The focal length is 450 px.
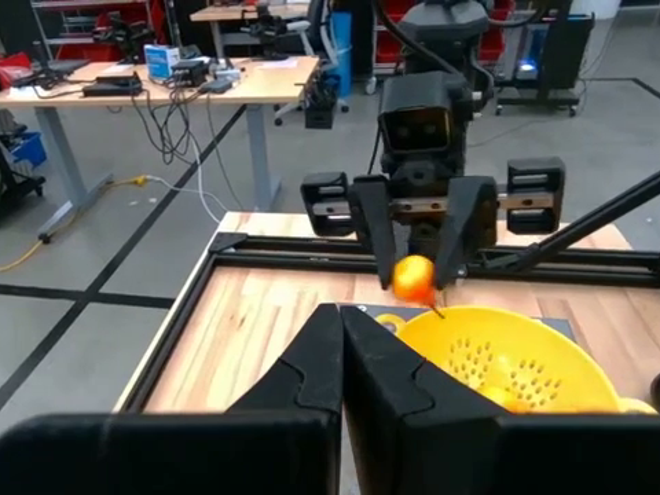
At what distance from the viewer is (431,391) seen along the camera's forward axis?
66mm

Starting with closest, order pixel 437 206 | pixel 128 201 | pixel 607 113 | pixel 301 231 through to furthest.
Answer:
pixel 437 206 → pixel 301 231 → pixel 128 201 → pixel 607 113

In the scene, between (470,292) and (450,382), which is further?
(470,292)

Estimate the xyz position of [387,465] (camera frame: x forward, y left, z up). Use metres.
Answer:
(0.067, -0.009, -0.033)

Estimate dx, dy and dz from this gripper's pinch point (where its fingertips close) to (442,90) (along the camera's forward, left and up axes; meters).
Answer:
(0.188, -0.071, 0.123)

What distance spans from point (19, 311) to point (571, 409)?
2.256 meters

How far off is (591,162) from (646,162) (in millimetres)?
334

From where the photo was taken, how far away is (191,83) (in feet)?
6.508

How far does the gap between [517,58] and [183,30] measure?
304.7 cm

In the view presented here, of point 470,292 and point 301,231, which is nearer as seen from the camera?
point 470,292

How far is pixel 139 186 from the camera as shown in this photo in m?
2.902

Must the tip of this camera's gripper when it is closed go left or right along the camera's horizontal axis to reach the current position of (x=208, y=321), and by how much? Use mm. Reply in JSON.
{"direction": "left", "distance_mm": 190}

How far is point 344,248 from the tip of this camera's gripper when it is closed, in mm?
695

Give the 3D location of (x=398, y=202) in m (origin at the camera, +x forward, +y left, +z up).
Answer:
(0.337, -0.050, 0.033)

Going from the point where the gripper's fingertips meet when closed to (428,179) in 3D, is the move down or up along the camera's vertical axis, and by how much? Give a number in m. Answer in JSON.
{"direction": "up", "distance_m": 0.069}

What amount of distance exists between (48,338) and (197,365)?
1556mm

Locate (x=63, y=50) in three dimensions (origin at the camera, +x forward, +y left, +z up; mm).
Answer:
(4037, 2525, 1874)

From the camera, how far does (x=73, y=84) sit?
6.928ft

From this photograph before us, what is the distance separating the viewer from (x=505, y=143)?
3.214 m

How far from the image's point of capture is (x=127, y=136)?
3.597 m

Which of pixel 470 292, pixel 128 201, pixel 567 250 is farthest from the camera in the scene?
pixel 128 201

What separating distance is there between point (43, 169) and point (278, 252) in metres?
3.034

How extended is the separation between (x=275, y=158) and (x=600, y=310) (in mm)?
2702

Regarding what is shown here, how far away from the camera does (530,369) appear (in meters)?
0.354

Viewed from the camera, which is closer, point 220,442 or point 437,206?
point 220,442

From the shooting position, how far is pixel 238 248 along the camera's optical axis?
814 mm

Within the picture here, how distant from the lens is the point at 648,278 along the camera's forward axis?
2.353 ft
